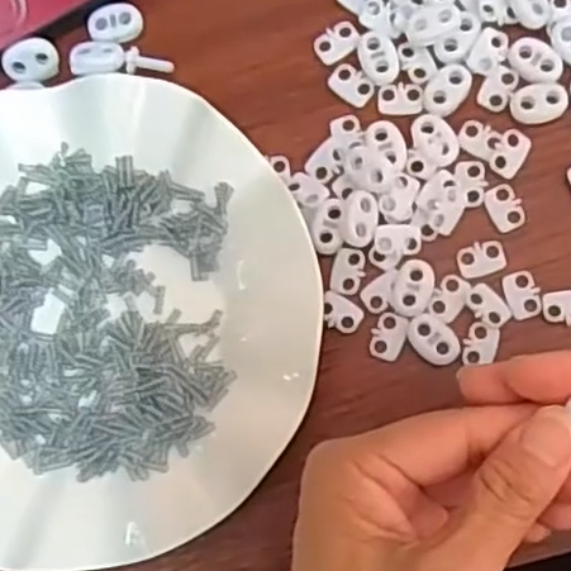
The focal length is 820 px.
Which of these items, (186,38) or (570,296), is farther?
(186,38)

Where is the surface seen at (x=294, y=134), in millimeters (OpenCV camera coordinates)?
(4, -61, 346)

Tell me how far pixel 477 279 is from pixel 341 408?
7.5cm

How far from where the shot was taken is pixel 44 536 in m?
0.312

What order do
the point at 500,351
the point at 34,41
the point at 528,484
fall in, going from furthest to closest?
the point at 34,41 → the point at 500,351 → the point at 528,484

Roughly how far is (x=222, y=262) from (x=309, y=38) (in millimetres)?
102

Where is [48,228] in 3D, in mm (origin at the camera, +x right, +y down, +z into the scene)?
(-96, -22, 347)

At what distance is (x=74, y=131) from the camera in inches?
13.55

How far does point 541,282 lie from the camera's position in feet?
1.045

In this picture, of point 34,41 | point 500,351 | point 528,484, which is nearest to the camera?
point 528,484

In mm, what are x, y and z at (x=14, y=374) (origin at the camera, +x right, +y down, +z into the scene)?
(-109, 37, 340)

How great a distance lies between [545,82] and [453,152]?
0.046 meters

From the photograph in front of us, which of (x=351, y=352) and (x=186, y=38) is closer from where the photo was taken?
(x=351, y=352)

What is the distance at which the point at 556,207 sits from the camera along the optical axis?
323 mm

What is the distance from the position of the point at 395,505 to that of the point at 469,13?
0.210m

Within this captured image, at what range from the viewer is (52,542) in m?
0.309

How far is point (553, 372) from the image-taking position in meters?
0.229

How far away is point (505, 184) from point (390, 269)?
58mm

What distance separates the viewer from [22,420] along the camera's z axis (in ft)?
1.098

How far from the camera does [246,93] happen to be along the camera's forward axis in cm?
35.2

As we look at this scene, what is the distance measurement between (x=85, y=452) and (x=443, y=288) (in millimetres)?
157

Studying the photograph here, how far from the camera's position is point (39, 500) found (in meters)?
0.320

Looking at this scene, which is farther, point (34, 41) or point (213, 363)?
point (34, 41)
